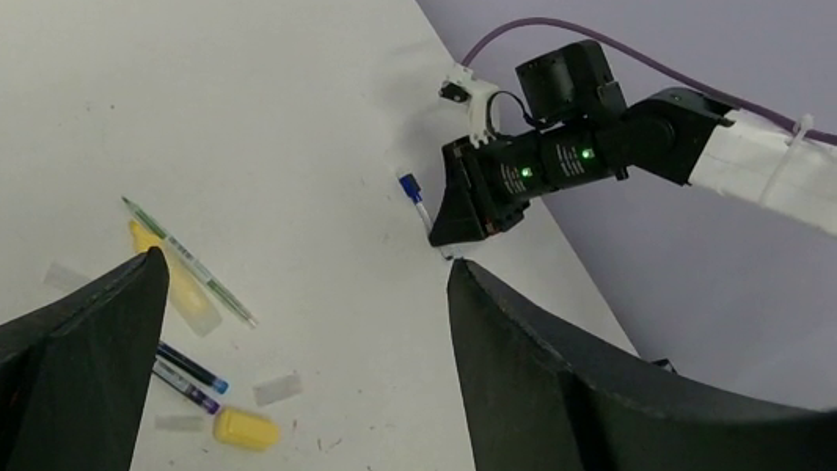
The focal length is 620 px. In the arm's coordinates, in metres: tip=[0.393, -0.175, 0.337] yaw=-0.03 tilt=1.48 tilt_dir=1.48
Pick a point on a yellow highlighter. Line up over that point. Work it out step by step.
Yellow highlighter: at (186, 294)
Going straight down, the gripper lands at: (37, 463)
Offset right in the image ≈ 0.075 m
Offset up in the image ≈ 0.130 m
Image right, in the arm's axes = (cos(yaw), sin(yaw)) = (cos(-0.03), sin(-0.03)) = (1.000, -0.030)
Image up, in the arm's axes = (-sin(yaw), cos(yaw)) = (0.030, 1.000)
Move = offset right × image right + offset up × image up = 0.075 × (1.000, -0.030) + 0.130 × (0.030, 1.000) = (0.079, 0.128) m
Goal = tip + move = (0.393, -0.175) + (0.079, 0.128) = (0.472, -0.047) m
Distance to move = √(0.079² + 0.128²) = 0.150 m
Lined up before the move (within 0.02 m)? 0.150 ≥ 0.02, so no
